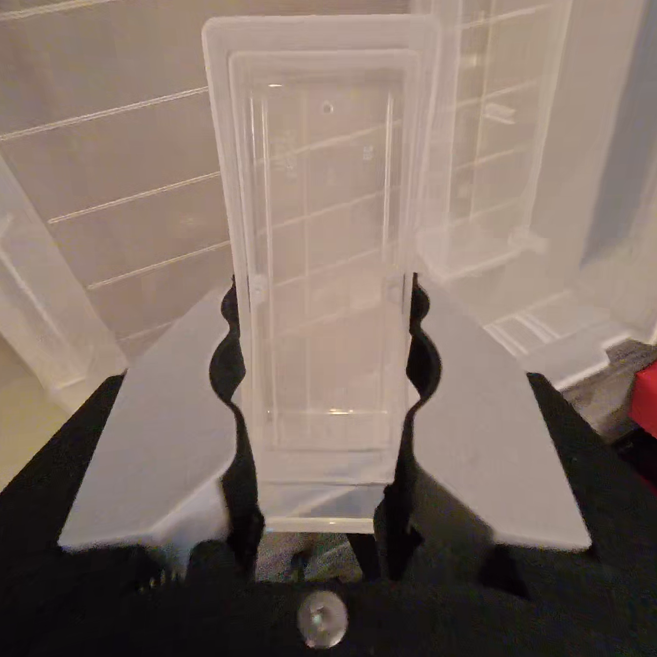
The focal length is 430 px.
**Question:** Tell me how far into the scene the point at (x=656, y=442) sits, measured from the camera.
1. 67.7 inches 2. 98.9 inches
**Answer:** 2

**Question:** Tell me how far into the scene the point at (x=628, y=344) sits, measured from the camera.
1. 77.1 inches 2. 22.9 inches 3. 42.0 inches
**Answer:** 1

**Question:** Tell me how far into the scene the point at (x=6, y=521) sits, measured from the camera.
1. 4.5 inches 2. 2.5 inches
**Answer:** 2

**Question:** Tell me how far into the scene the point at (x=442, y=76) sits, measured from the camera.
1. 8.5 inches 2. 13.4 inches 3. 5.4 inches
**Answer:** 1

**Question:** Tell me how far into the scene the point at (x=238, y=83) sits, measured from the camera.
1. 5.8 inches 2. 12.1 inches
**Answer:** 1

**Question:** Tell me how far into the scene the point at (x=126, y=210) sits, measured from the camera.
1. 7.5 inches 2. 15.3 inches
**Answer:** 1

